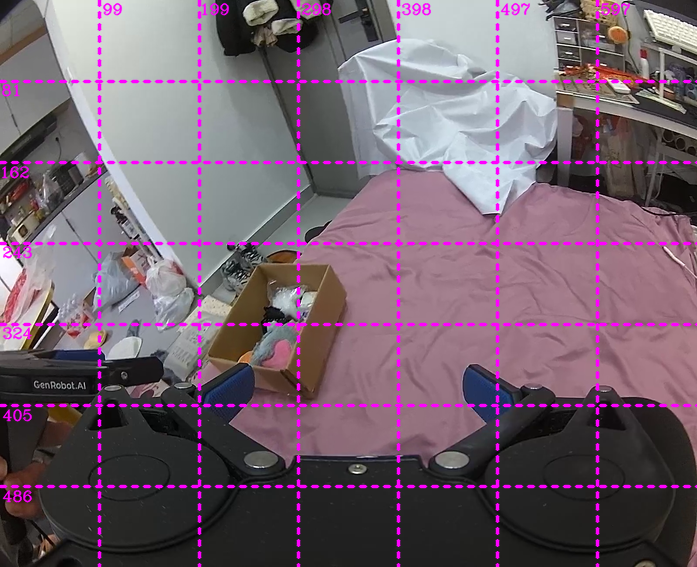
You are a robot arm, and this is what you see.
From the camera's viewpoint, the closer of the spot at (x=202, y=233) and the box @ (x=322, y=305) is the box @ (x=322, y=305).
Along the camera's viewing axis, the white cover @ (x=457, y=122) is 81.5cm out.
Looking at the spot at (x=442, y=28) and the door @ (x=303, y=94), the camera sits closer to the spot at (x=442, y=28).
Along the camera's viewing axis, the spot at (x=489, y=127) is 74.0cm out.
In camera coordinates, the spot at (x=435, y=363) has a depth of 42.7cm.
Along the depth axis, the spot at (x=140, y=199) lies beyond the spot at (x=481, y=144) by 34.1cm.
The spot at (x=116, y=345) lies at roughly 139.3cm from the camera.
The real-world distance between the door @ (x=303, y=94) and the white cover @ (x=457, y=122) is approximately 95.2cm.
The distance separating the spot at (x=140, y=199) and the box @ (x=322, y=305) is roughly 113.3cm.
